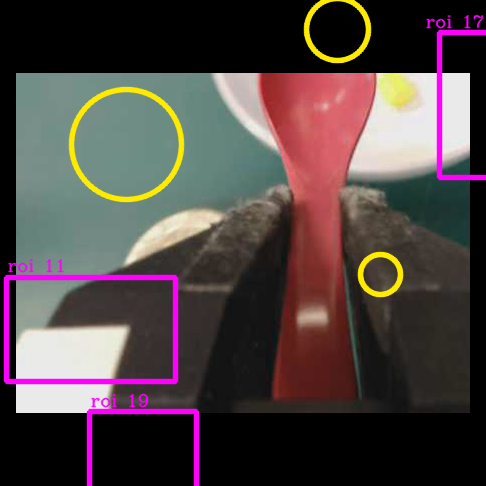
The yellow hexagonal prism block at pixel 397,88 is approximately 2.0 centimetres in width.
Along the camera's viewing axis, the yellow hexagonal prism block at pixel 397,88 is 32.9 centimetres out.
